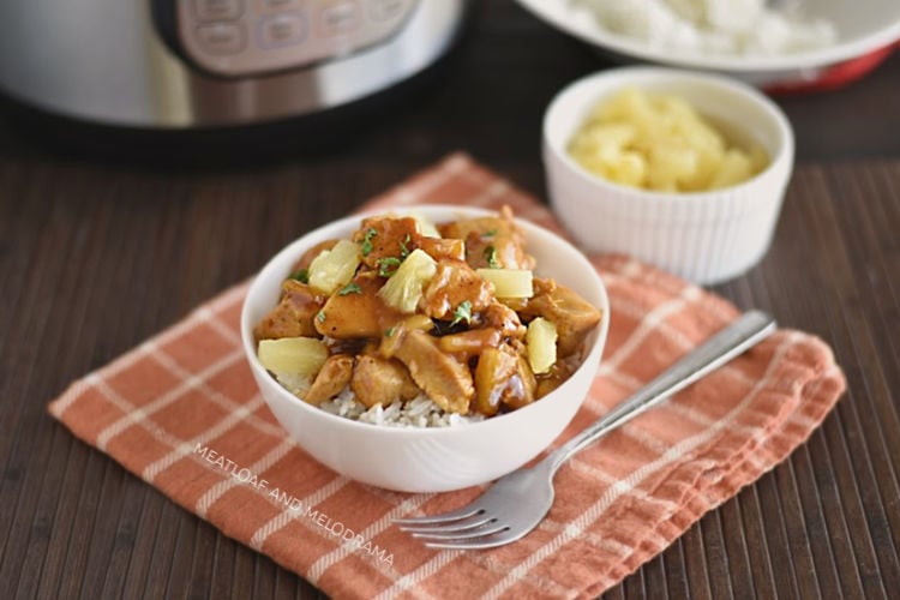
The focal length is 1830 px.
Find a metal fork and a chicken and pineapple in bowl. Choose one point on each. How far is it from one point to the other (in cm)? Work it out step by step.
Metal fork: pixel (538, 480), depth ≈ 68.6 cm
Chicken and pineapple in bowl: pixel (425, 343), depth ≈ 65.2 cm
Difference in the image plane ≈ 6.7 cm
Depth difference = 68.6 − 65.2 = 3.4 cm
Straight-line distance = √(difference in the image plane² + depth difference²) = √(6.7² + 3.4²) = 7.5 cm
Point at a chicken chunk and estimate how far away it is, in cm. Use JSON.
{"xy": [491, 241], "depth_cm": 70.4}
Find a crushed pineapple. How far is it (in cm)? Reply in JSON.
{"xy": [661, 145], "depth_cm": 80.9}
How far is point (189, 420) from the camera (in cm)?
73.0
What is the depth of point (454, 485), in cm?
67.8
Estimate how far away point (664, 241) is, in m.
0.80
